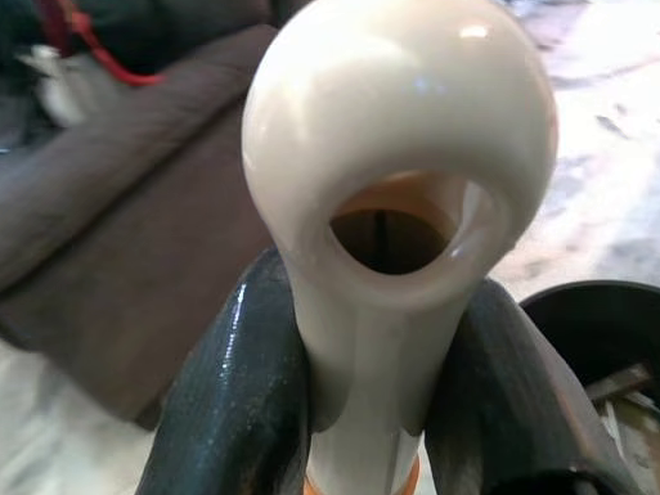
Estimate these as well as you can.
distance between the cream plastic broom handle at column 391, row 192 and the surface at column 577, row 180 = 123.9 centimetres
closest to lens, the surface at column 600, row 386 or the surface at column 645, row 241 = The surface at column 600, row 386
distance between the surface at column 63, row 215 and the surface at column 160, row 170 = 15.9 centimetres
